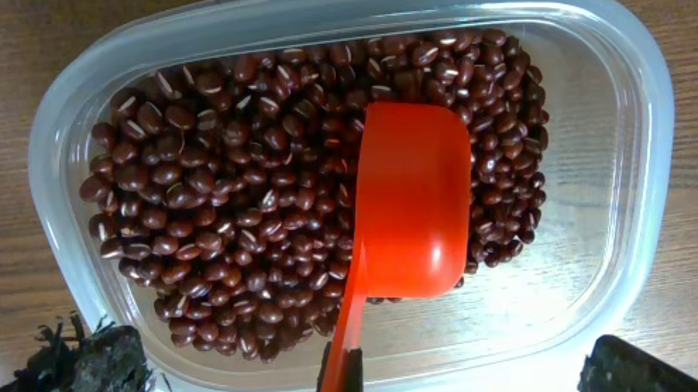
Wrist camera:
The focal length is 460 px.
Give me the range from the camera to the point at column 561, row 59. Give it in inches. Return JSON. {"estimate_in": 6.9}
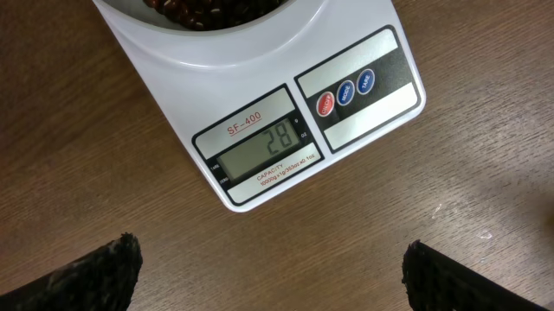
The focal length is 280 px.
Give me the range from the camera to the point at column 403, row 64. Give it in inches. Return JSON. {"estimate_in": 6.9}
